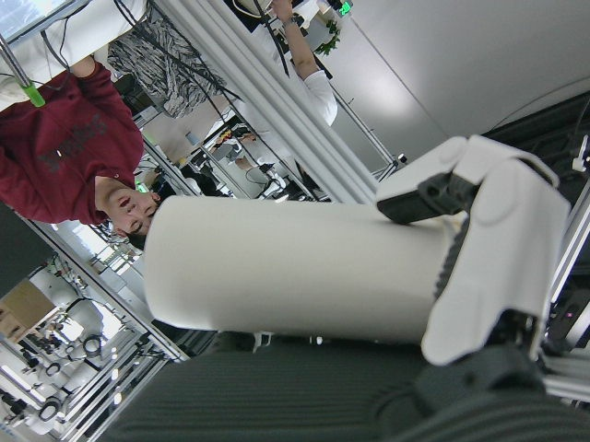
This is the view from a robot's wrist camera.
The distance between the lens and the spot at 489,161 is 10.8 centimeters.
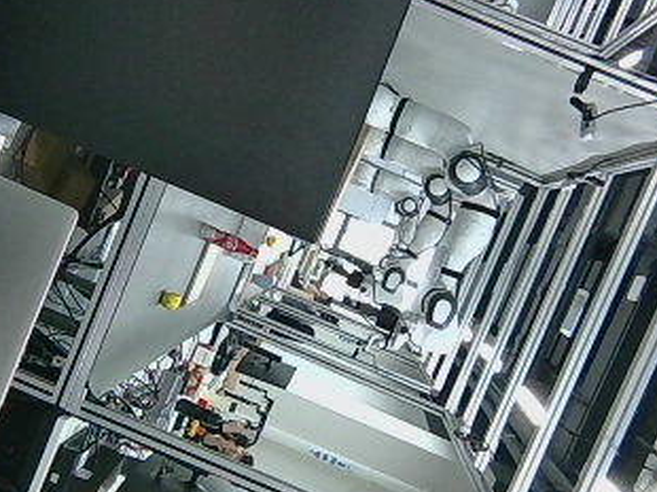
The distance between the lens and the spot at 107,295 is 201.1 centimeters.
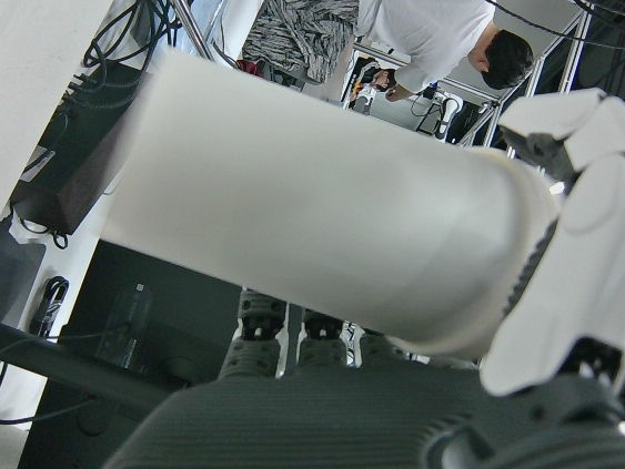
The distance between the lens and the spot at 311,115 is 16.4 centimeters.
